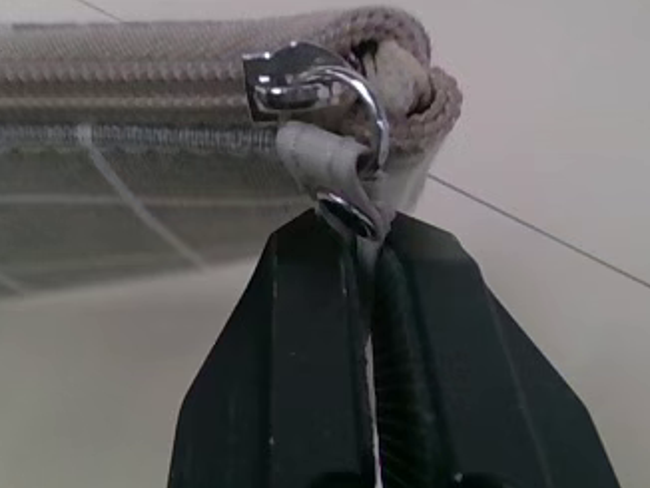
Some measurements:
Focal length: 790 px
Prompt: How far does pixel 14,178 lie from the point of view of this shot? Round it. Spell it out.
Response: Ten centimetres.

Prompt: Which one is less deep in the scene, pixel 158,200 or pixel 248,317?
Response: Pixel 248,317.

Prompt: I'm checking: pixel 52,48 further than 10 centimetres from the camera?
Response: No.

